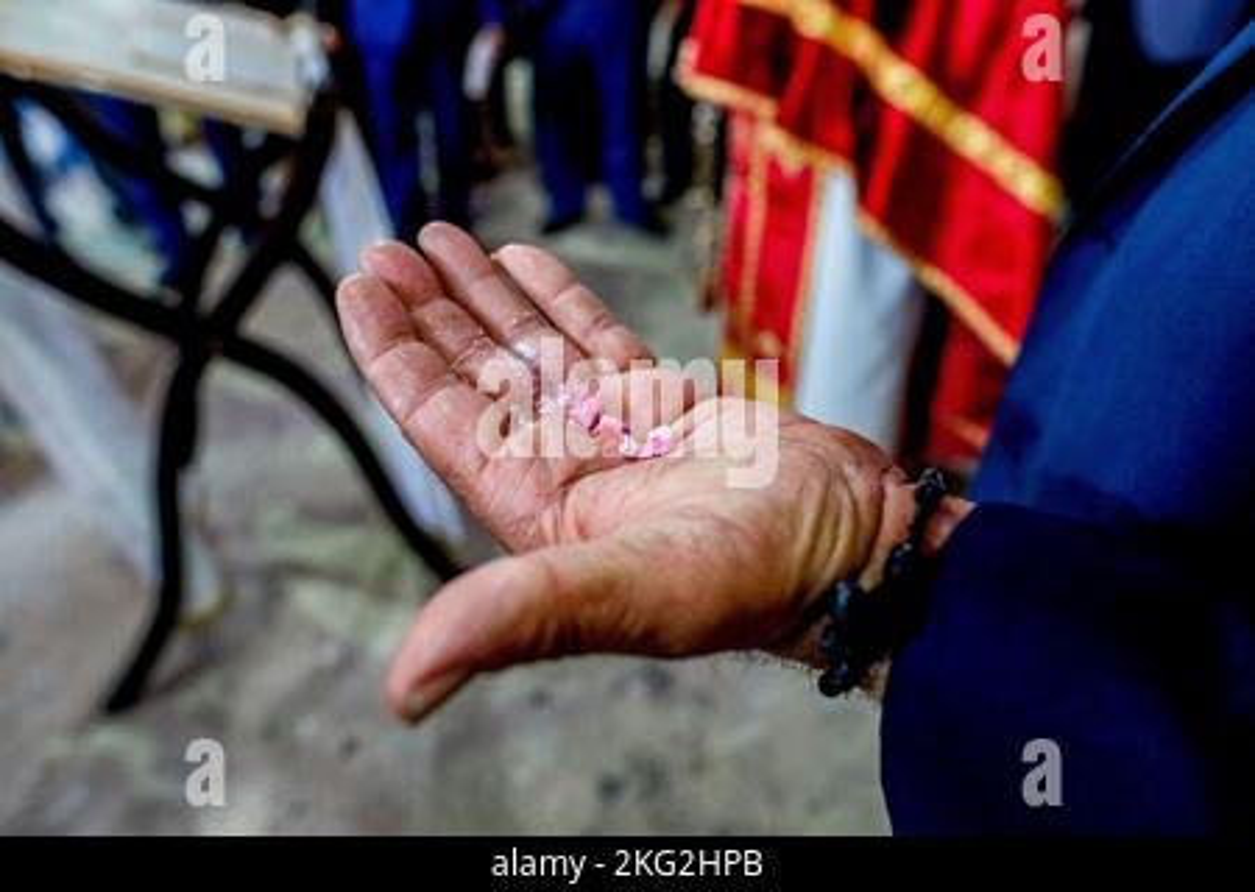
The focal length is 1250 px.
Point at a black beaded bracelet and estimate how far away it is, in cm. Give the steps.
Location: (879, 606)
Edges: (829, 695), (944, 478)
Size in pixels = √((944 − 829)² + (695 − 478)²) = 246 px
Physical size ≈ 6.8 cm
Depth = focal length × physical size / size in pixels = 1250 × 6.8 / 246 = 34.6 cm
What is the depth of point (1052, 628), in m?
0.325
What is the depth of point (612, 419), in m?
0.414
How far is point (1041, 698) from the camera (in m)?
0.323
